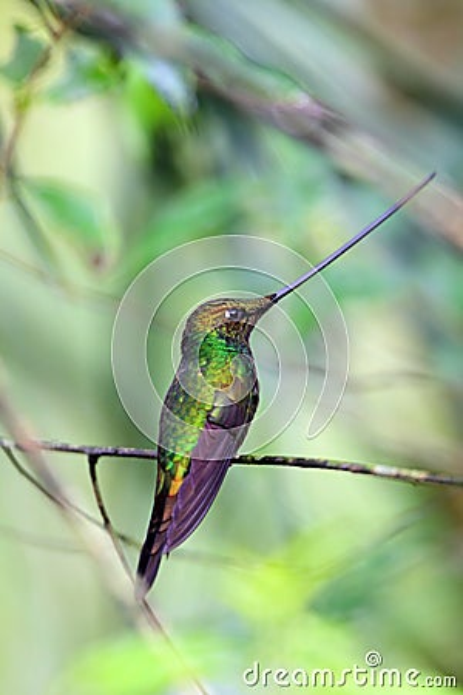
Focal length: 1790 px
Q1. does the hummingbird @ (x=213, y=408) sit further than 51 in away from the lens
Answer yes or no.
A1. no

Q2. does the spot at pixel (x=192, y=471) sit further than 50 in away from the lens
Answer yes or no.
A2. no

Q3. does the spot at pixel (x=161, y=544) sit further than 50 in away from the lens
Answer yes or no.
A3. no

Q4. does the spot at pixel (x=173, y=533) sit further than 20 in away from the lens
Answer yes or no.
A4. yes

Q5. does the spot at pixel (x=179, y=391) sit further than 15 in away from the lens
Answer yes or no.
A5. yes

